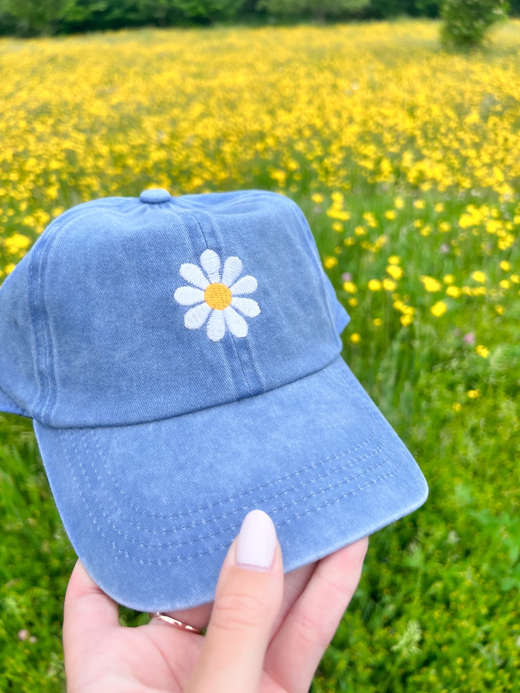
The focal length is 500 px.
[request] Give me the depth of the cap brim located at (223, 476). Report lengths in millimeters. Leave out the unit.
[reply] 228
